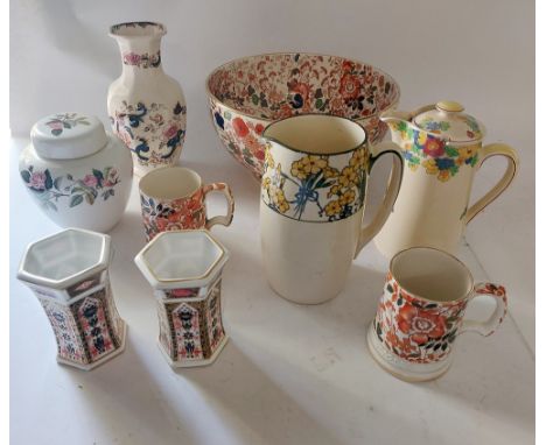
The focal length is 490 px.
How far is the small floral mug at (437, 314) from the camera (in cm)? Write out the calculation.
Edges: (461, 261), (391, 374)
Actual span ~ 13.5 cm
Apparent span = sqrt((461 - 391)**2 + (374 - 261)**2) = 133 px
Distance from the camera = focal length * actual span / apparent span = 490 * 13.5 / 133 = 49.7 cm
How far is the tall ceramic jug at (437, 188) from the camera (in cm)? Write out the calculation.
Edges: (449, 101), (449, 253)
Actual span ~ 17.7 cm
Apparent span = 253 - 101 = 152 px
Distance from the camera = focal length * actual span / apparent span = 490 * 17.7 / 152 = 57.1 cm
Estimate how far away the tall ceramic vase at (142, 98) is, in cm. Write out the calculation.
Edges: (122, 22), (161, 167)
Actual span ~ 21.3 cm
Apparent span = sqrt((161 - 122)**2 + (167 - 22)**2) = 150 px
Distance from the camera = focal length * actual span / apparent span = 490 * 21.3 / 150 = 69.6 cm
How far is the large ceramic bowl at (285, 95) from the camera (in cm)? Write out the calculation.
Edges: (217, 133), (393, 79)
Actual span ~ 31.7 cm
Apparent span = sqrt((393 - 217)**2 + (133 - 79)**2) = 184 px
Distance from the camera = focal length * actual span / apparent span = 490 * 31.7 / 184 = 84.4 cm
